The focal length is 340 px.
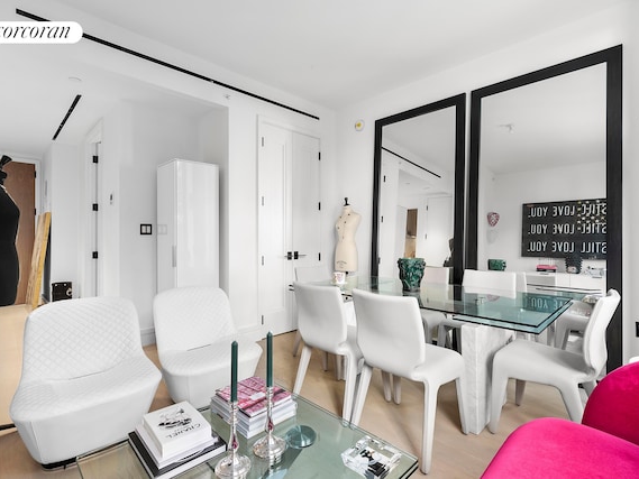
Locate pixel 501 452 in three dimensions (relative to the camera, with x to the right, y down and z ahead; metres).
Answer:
(0.57, 0.66, 1.05)

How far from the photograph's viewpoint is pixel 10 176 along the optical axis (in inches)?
222

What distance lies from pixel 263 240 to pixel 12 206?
2.22 m

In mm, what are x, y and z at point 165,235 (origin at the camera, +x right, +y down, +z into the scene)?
(-1561, -46, 3423)

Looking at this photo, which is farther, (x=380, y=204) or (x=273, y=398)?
(x=380, y=204)

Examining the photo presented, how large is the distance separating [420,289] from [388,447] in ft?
5.44

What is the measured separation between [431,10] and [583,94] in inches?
53.8

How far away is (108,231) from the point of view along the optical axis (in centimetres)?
368

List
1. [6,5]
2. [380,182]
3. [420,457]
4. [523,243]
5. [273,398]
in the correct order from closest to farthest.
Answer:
[273,398], [420,457], [6,5], [523,243], [380,182]

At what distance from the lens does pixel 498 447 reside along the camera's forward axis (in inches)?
71.7

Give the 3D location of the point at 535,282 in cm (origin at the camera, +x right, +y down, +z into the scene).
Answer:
(187, 37, 291)

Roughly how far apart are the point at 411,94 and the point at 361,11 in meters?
1.39

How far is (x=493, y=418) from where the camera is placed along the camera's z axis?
1937 millimetres

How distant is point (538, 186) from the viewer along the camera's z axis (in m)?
2.91

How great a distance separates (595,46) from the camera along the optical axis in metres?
2.59

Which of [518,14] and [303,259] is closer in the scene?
[518,14]

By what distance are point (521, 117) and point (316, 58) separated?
197cm

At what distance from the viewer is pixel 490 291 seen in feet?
8.46

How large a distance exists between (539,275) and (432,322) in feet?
3.42

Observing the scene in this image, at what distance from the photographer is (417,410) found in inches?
88.0

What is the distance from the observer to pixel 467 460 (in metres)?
1.71

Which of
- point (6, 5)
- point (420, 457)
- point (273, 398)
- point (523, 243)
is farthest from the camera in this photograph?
point (523, 243)

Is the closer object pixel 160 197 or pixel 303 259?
pixel 160 197
